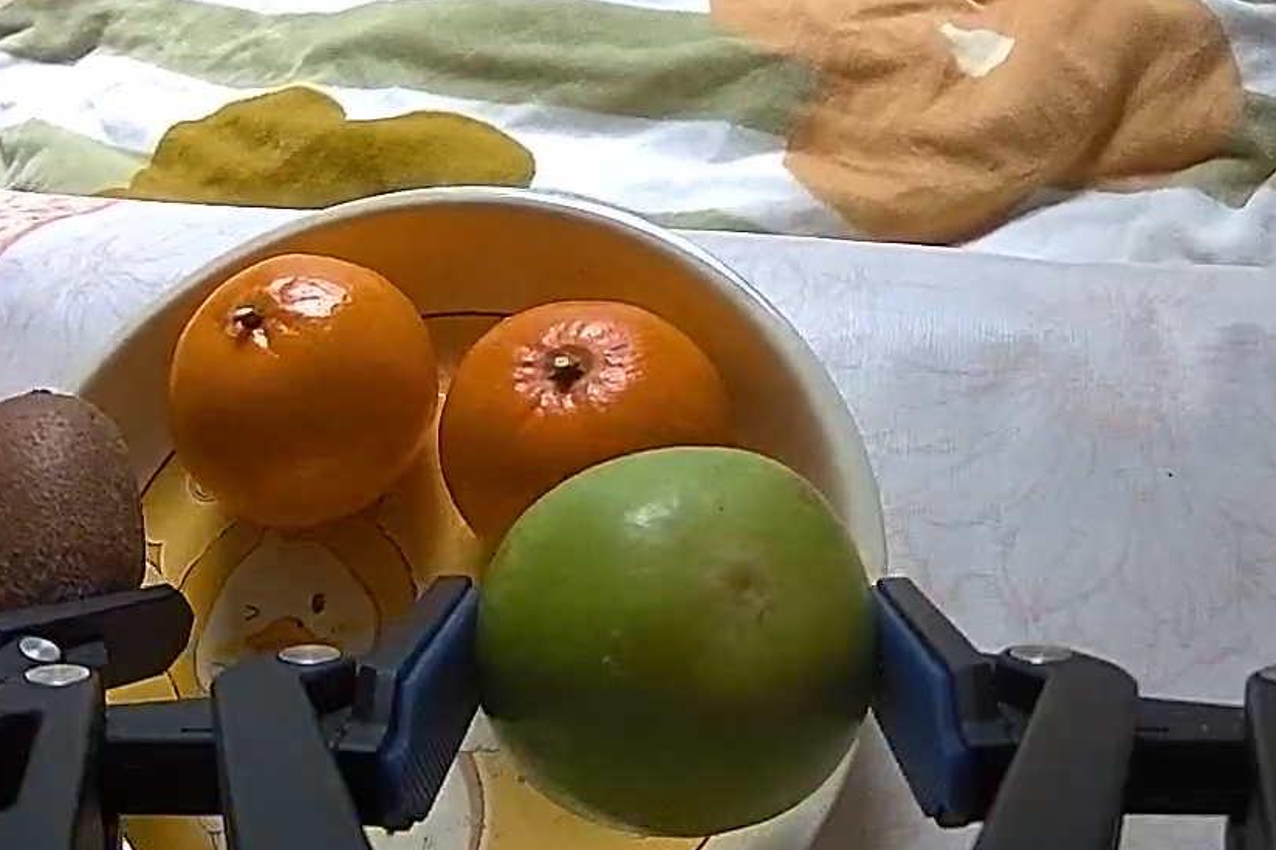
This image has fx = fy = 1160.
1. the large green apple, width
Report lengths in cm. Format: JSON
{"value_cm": 4.4}
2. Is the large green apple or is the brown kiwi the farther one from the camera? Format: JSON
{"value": "brown kiwi"}
